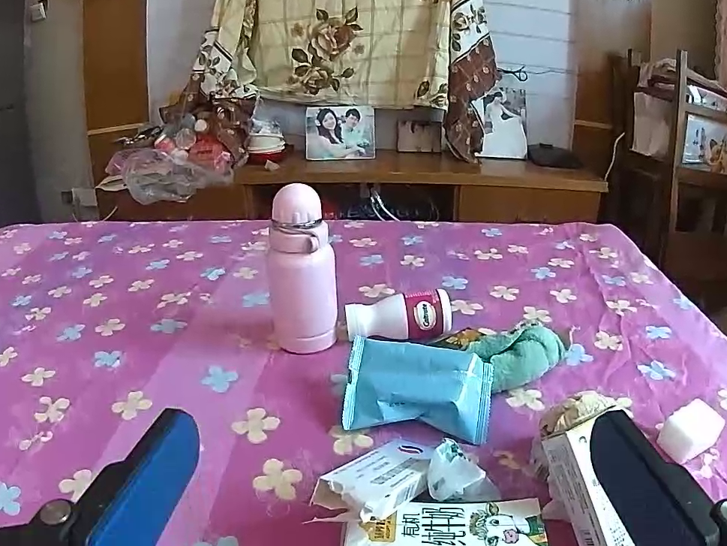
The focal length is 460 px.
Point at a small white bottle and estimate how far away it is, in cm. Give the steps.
Location: (419, 316)
Edges: (346, 325), (452, 312)
Size in the image = sqrt((452 - 346)^2 + (325 - 312)^2) = 107 px
Real size ≈ 11.1 cm
Distance from the camera = focal length * real size / size in the image = 460 * 11.1 / 107 = 47.7 cm
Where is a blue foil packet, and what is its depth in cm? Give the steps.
Location: (394, 381)
Edges: (347, 383), (490, 398)
Size in the image = sqrt((490 - 347)^2 + (398 - 383)^2) = 144 px
Real size ≈ 12.3 cm
Distance from the camera = focal length * real size / size in the image = 460 * 12.3 / 144 = 39.3 cm
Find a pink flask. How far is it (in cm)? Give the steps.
Location: (302, 285)
Edges: (296, 183), (306, 353)
Size in the image = sqrt((306 - 296)^2 + (353 - 183)^2) = 170 px
Real size ≈ 17.2 cm
Distance from the camera = focal length * real size / size in the image = 460 * 17.2 / 170 = 46.5 cm
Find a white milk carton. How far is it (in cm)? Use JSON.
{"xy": [436, 543], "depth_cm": 23.2}
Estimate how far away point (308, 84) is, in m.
1.578
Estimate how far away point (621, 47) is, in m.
1.582
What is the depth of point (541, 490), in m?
0.308
